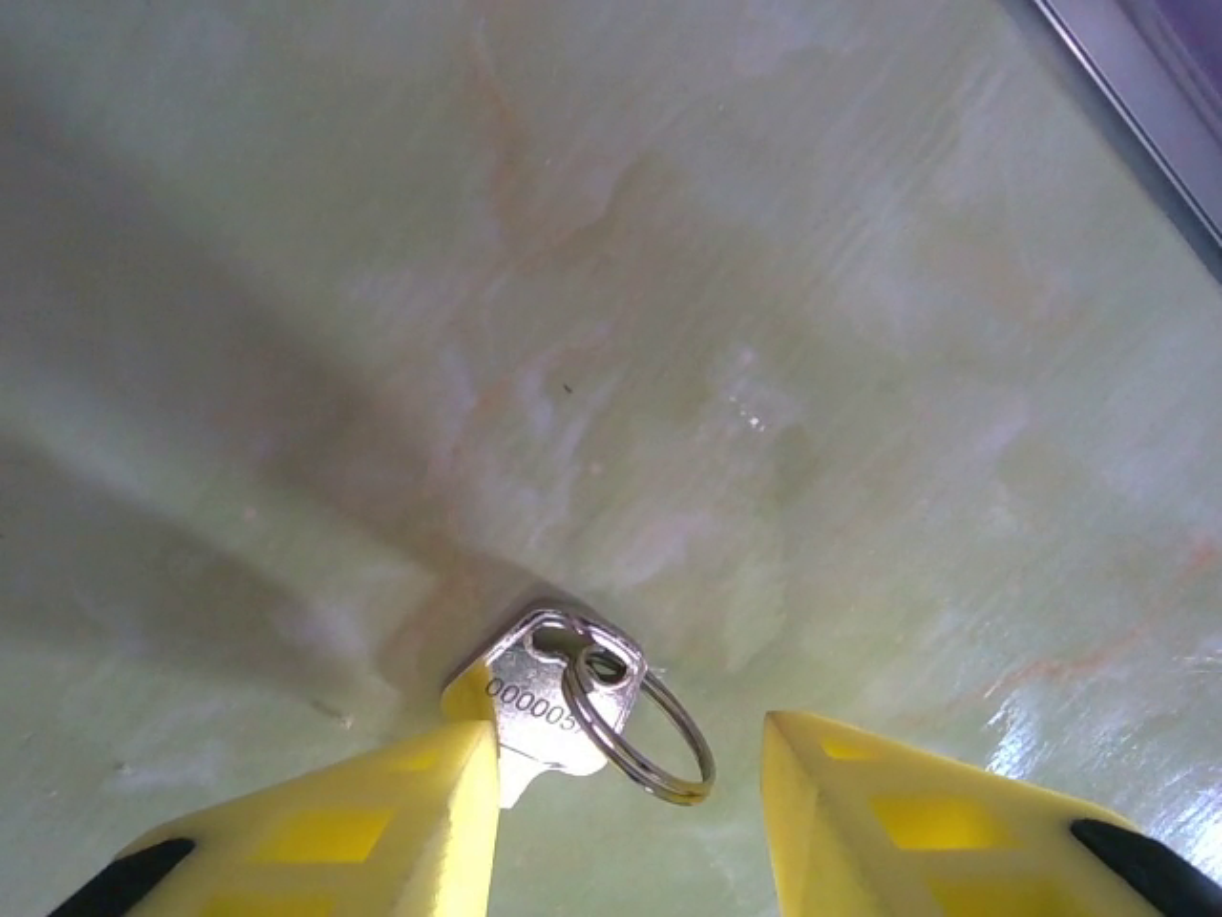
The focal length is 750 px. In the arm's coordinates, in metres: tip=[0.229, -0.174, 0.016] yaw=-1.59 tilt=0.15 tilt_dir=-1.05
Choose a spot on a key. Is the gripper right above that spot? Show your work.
Key: at (506, 686)
Going straight down, the gripper lands at: (623, 718)
Gap right in the image: about -0.015 m
Gap up in the image: about 0.007 m
Image right, in the arm's axes = (cos(yaw), sin(yaw)) = (cos(-1.59), sin(-1.59)) = (-0.019, -1.000)
Image up, in the arm's axes = (-sin(yaw), cos(yaw)) = (1.000, -0.019)
Move = gap right * image right + gap up * image up = -0.015 * (-0.019, -1.000) + 0.007 * (1.000, -0.019) = (0.007, 0.015) m
Goal = tip + move = (0.229, -0.174) + (0.007, 0.015) = (0.236, -0.159) m
Length of the move = sqrt(0.007^2 + 0.015^2) = 0.017 m
Lined up (within 0.02 m)? 0.017 < 0.02, so yes
